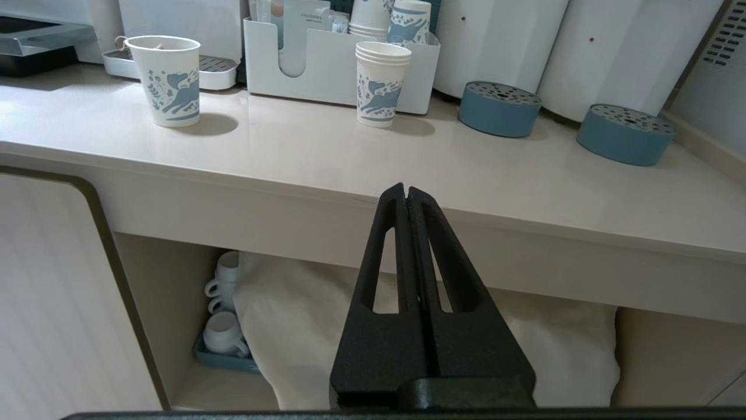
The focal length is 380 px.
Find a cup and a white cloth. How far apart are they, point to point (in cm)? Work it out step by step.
Cup: at (164, 54), depth ≈ 39.7 cm
White cloth: at (294, 293), depth ≈ 67.6 cm
Difference across the image ≈ 31.7 cm
Depth difference = 67.6 - 39.7 = 27.9 cm
Distance = √(difference across the image² + depth difference²) = √(31.7² + 27.9²) = 42.2 cm
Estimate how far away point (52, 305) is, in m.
0.506
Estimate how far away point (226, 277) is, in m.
0.717
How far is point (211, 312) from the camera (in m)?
0.747
